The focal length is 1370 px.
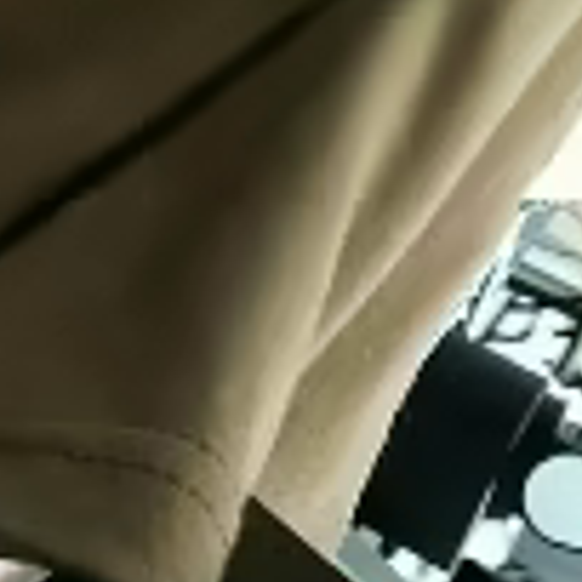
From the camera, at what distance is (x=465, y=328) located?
0.866 meters

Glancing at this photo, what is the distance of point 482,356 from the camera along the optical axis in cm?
82.5

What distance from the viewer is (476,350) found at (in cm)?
83.1

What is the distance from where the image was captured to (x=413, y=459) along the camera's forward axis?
2.698 feet

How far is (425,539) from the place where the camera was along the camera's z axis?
2.779 feet

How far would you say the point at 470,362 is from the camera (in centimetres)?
81.9

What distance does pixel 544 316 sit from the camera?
320.5 cm

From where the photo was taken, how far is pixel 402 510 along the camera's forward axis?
0.845 m

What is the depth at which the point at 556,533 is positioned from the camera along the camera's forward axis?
2.677ft
